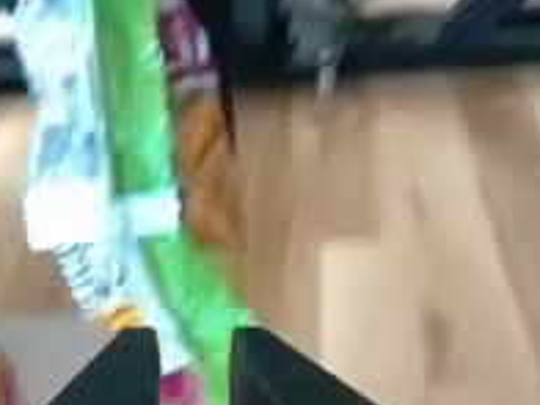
In terms of distance to the camera, between the point at column 185, row 31 and the point at column 516, row 384 the larger belongs to the point at column 516, row 384.
From where the picture was taken, the point at column 329, row 219 is about 0.505 m away.
Seen from the camera, of the point at column 417, row 373 and the point at column 522, row 20 the further one is the point at column 522, row 20.
From the lens, the point at column 265, row 139 is about 0.588 m away.
